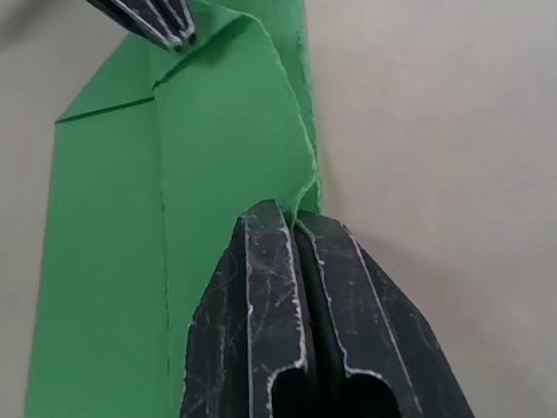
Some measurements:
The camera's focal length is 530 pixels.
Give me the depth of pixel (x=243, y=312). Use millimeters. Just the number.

66

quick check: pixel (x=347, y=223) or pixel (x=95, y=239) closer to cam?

pixel (x=347, y=223)

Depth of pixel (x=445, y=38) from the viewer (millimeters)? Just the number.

113

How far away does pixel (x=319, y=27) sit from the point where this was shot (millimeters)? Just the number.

122

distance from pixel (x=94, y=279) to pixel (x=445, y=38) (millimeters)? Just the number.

101

